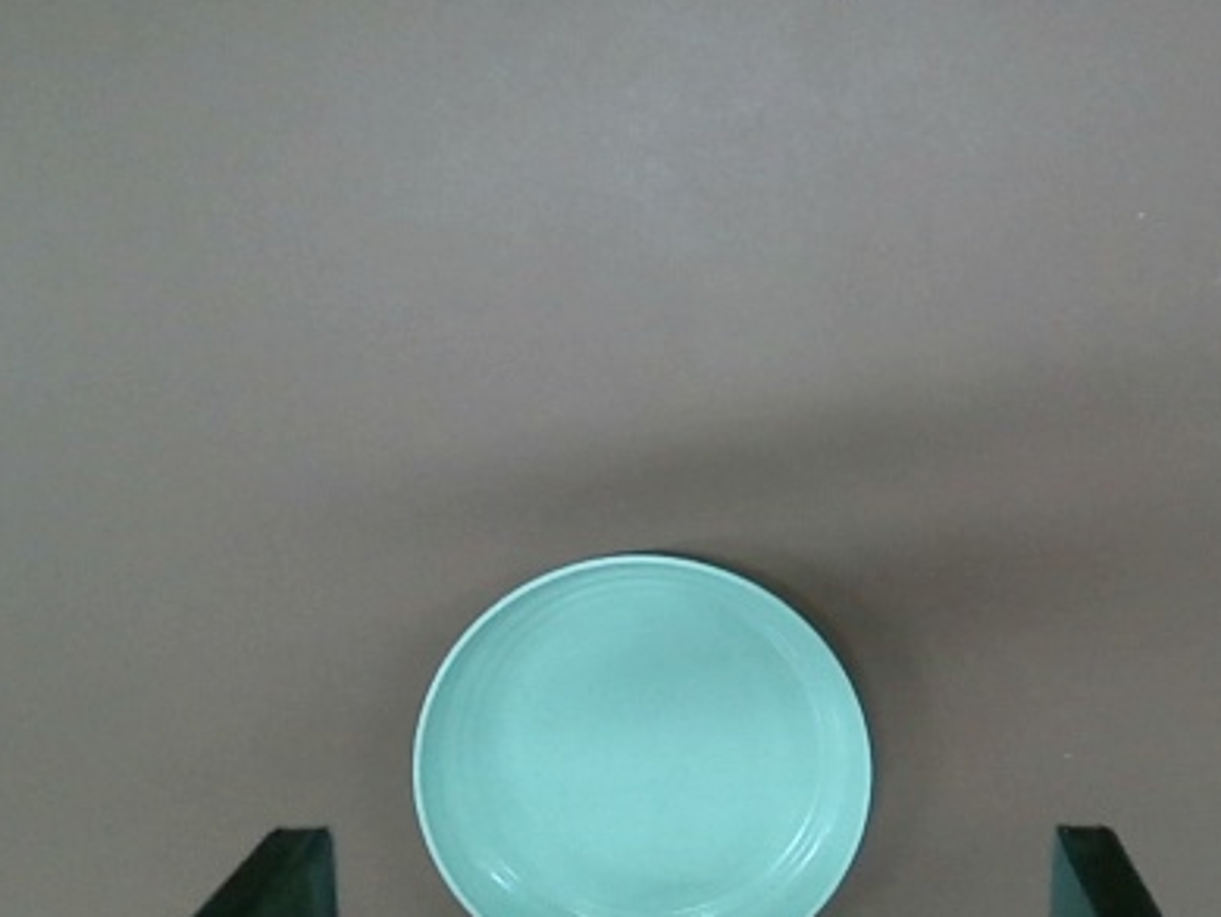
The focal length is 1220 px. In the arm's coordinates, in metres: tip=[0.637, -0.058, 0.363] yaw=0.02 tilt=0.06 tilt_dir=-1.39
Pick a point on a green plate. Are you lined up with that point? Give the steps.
Green plate: pixel (643, 768)
Spot straight below the gripper: (742, 413)
Error right in the image ≈ -0.049 m
Error up in the image ≈ -0.159 m
Image right, in the arm's axes = (cos(yaw), sin(yaw)) = (cos(0.02), sin(0.02)) = (1.000, 0.020)
Image up, in the arm's axes = (-sin(yaw), cos(yaw)) = (-0.020, 1.000)
Move = error right × image right + error up × image up = -0.049 × (1.000, 0.020) + (-0.159) × (-0.020, 1.000) = (-0.046, -0.160) m
Goal = tip + move = (0.637, -0.058) + (-0.046, -0.160) = (0.591, -0.218) m
Length of the move = √((-0.046)² + (-0.160)²) = 0.166 m
Lined up (within 0.02 m)? 0.166 ≥ 0.02, so no
